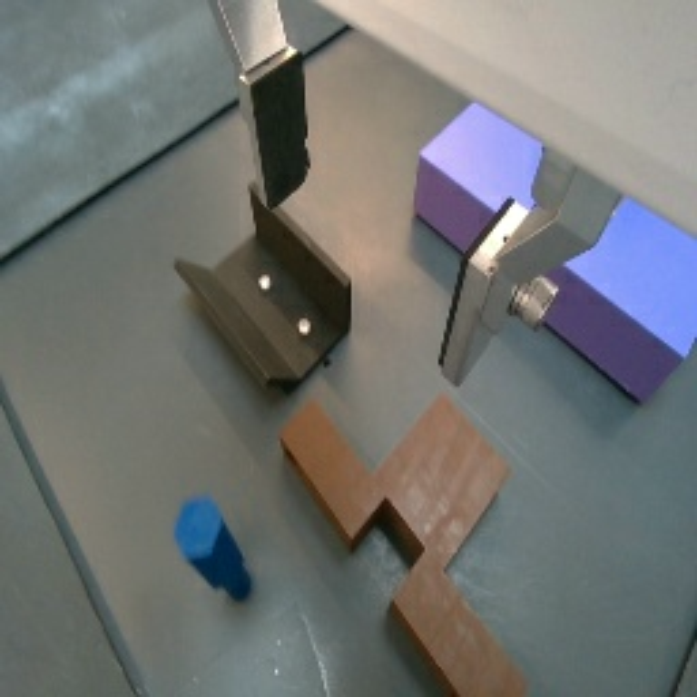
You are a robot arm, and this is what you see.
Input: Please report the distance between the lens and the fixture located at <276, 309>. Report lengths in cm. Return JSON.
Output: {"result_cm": 36.1}
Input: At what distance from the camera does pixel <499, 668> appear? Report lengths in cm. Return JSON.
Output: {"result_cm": 22.7}
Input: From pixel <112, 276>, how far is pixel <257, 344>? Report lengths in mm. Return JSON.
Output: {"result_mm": 163}
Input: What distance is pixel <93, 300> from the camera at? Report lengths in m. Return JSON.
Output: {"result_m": 0.373}
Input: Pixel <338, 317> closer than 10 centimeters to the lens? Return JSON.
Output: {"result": false}
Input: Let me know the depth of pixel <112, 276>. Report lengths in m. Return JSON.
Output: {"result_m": 0.386}
